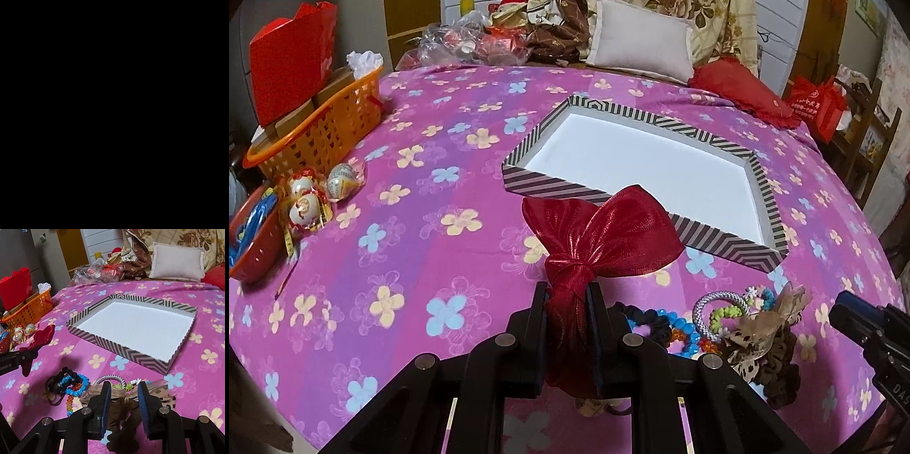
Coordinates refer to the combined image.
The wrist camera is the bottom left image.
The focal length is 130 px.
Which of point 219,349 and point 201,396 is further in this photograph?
point 219,349

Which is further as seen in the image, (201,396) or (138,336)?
(138,336)

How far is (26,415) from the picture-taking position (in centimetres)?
20.8

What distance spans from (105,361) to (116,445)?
17.3 centimetres

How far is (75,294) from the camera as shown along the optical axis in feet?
2.581

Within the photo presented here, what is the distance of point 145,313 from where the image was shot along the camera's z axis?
0.397 m

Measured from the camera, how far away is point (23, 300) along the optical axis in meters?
0.540

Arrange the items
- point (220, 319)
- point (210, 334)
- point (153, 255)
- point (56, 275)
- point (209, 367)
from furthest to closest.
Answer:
point (56, 275)
point (153, 255)
point (220, 319)
point (210, 334)
point (209, 367)

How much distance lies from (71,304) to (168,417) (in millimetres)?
684

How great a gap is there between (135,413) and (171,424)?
0.365ft

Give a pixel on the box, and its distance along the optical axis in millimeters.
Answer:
(116, 348), 267 millimeters

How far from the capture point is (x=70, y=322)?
1.328 feet

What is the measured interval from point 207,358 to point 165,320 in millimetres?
163

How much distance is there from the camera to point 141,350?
0.278m

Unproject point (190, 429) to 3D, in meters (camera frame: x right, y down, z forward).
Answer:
(0.046, 0.052, 0.055)

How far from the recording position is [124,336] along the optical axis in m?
0.331

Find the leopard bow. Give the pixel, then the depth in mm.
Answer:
(120, 423), 150 mm

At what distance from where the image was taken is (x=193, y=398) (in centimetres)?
16.7

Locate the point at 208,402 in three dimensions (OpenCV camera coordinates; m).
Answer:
(0.152, 0.094, 0.152)
